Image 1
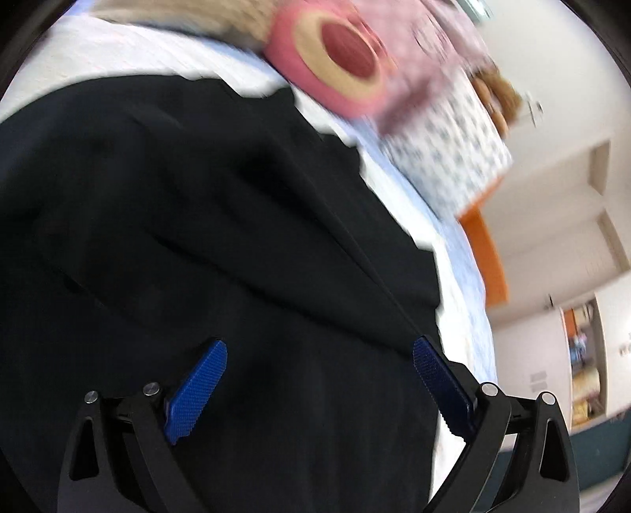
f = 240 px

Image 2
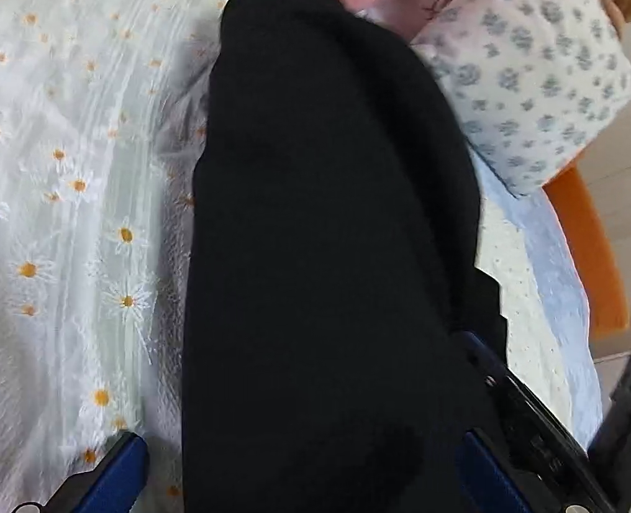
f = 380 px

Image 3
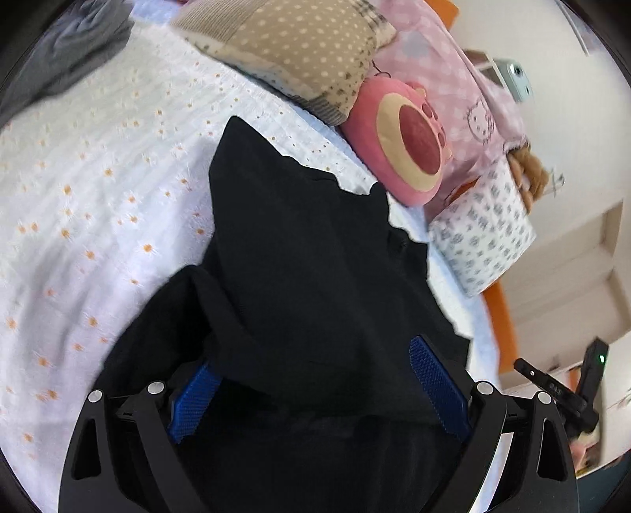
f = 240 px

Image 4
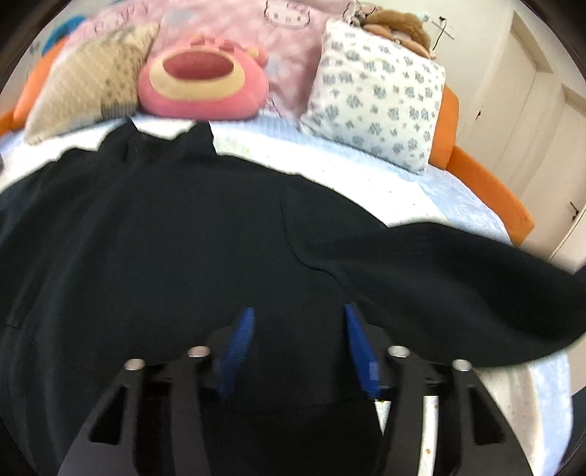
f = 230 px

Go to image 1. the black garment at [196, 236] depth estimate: 6 in
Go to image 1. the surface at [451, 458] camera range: 13 in
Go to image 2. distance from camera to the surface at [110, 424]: 4 in
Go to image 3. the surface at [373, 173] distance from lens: 19 in
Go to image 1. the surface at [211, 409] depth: 4 in
